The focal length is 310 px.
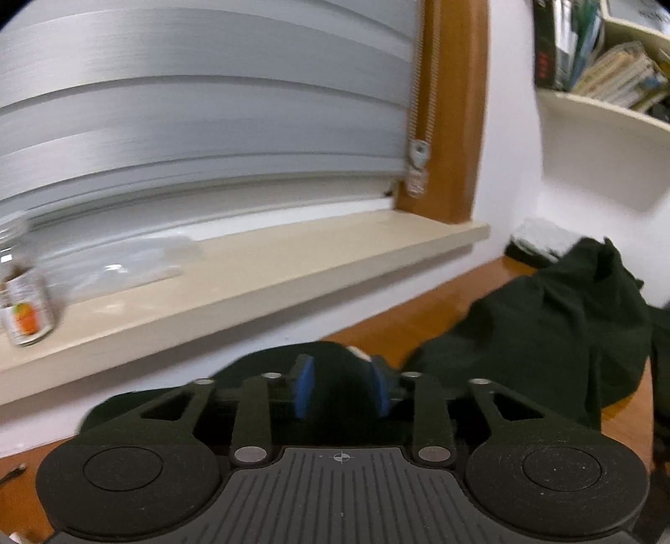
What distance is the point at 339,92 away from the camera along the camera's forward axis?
33.5cm

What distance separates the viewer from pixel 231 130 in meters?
0.268

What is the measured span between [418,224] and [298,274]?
0.828ft

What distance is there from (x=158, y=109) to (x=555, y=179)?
1.023m

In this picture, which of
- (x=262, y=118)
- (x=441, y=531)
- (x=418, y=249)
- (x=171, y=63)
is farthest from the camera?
(x=418, y=249)

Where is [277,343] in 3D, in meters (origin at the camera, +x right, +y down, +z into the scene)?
(-0.068, 0.068, 0.329)

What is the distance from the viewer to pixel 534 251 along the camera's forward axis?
672mm

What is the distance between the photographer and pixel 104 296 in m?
0.194

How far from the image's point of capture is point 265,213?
0.364 meters

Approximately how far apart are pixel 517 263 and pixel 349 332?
1.765 feet

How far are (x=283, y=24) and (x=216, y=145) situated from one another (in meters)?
0.159

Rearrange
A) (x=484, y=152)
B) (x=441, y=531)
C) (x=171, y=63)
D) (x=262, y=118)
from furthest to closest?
1. (x=484, y=152)
2. (x=262, y=118)
3. (x=171, y=63)
4. (x=441, y=531)

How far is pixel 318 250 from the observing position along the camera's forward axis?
31.3 cm

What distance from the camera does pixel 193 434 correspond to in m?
0.062

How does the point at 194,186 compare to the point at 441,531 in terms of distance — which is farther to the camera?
the point at 194,186

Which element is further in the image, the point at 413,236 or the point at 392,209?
the point at 392,209

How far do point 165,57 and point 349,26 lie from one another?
23.3cm

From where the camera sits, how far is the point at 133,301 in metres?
0.195

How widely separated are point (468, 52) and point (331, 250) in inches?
14.60

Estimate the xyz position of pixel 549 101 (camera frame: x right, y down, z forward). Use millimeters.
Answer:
(578, -498, 608)

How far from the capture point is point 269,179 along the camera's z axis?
1.051 feet

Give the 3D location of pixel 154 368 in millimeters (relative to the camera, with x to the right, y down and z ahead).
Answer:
(-171, 80, 240)
